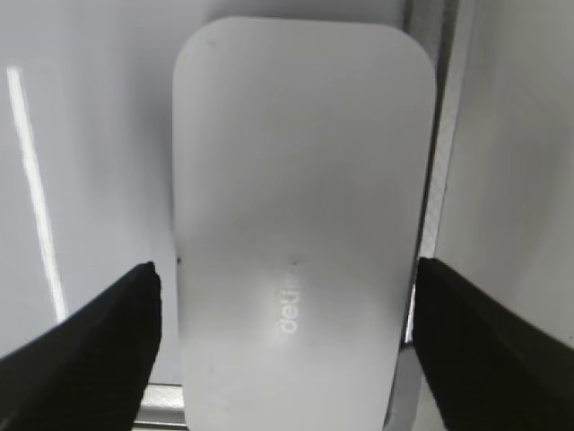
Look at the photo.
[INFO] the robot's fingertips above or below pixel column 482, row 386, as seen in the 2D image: Above.
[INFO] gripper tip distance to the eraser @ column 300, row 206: 26 mm.
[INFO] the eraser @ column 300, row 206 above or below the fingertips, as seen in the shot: Above.
